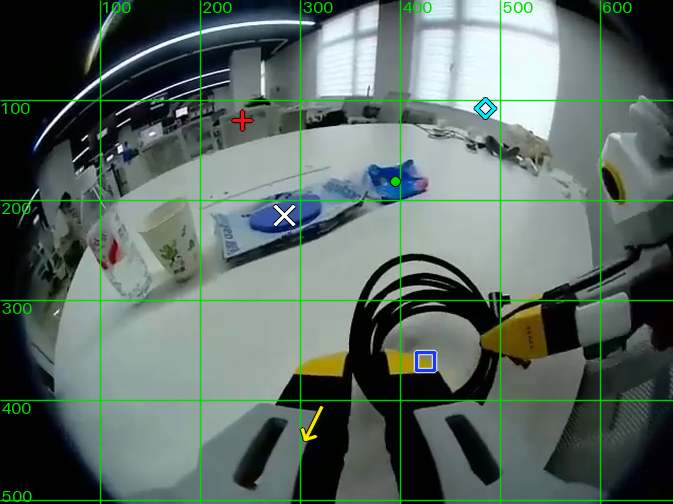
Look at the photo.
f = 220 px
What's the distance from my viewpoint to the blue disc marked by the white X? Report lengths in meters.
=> 0.286
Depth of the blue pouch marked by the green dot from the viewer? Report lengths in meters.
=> 0.394
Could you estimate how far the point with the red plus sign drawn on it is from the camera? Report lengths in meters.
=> 1.374
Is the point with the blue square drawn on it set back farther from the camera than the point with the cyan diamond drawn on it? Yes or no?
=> no
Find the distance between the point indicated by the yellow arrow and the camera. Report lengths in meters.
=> 0.045
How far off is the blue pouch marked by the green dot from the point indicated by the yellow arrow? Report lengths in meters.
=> 0.408
